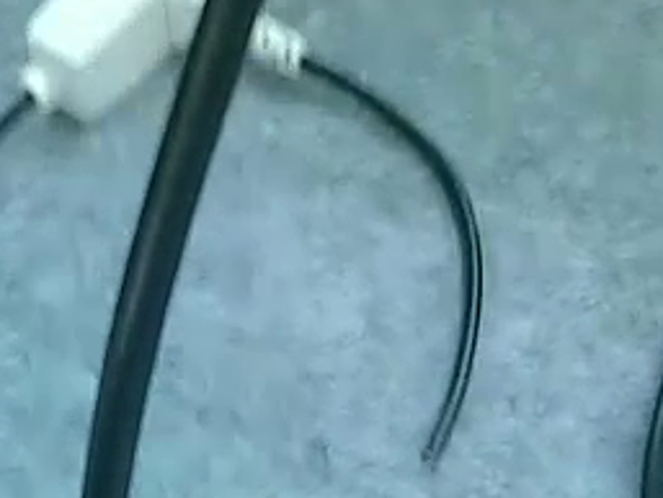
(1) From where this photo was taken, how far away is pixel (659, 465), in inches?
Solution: 9.2
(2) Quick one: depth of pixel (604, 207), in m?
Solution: 0.275
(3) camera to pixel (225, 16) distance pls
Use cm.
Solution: 10.4
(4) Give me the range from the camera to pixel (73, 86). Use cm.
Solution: 29.4
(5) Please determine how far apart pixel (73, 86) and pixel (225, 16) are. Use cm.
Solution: 20.0
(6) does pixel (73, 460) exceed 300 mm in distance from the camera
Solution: nope
